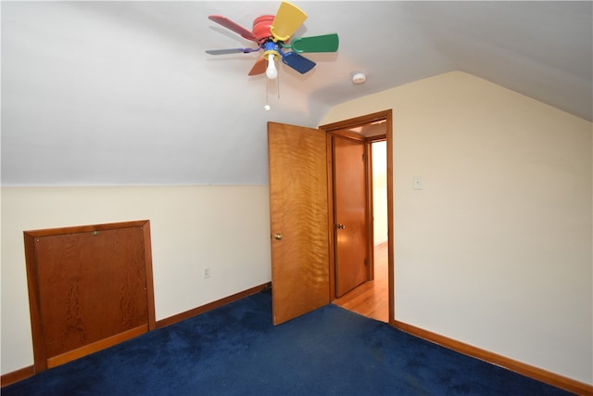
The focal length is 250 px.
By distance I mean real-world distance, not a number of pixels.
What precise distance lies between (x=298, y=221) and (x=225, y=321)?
4.13 ft

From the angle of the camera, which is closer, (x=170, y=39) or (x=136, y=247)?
(x=170, y=39)

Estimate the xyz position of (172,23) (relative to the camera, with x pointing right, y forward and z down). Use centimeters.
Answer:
(-66, 133, -93)

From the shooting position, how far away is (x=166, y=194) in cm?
247

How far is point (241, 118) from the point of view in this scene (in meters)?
2.30

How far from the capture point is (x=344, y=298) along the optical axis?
3.04m

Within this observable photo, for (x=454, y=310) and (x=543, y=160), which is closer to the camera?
(x=543, y=160)

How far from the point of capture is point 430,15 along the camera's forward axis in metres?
1.21

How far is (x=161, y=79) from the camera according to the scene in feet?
5.50

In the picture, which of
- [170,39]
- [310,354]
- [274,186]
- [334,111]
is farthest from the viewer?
[334,111]

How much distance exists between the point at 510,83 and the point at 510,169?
0.58 metres

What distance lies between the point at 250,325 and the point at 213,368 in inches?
23.3

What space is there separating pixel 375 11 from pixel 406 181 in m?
1.43

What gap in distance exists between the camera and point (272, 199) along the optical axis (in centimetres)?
235

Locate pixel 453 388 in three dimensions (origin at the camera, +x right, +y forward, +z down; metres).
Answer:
(1.04, 1.65, 1.26)

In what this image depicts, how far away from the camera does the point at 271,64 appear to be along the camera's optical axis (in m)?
1.22

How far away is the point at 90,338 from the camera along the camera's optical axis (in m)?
2.09

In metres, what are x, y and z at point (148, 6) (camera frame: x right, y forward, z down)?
(-0.71, 1.20, -0.92)

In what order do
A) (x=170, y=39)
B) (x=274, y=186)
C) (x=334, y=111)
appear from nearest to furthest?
(x=170, y=39)
(x=274, y=186)
(x=334, y=111)

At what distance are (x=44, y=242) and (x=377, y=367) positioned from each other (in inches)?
105

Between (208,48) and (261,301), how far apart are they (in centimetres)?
259

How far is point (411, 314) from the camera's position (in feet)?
7.55

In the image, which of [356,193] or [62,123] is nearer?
[62,123]
